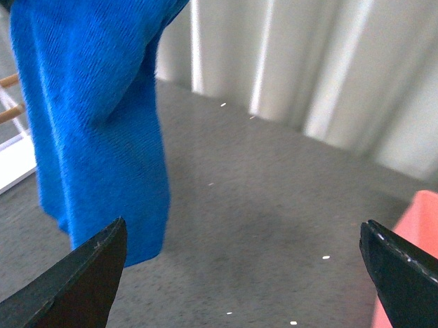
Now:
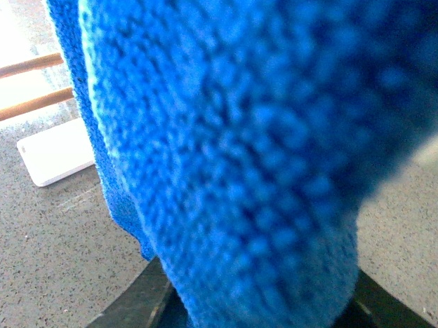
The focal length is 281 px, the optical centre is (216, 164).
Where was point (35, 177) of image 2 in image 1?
out of view
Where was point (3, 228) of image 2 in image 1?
out of view
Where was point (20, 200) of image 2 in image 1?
out of view
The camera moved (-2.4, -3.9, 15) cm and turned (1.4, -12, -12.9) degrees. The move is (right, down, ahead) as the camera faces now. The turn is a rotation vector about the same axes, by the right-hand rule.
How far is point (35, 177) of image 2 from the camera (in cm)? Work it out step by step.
In image 1: out of view, so can't triangulate
Depth by eye ≈ 38.6 cm
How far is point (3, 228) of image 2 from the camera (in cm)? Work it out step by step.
In image 1: out of view, so can't triangulate
Depth by eye ≈ 33.6 cm
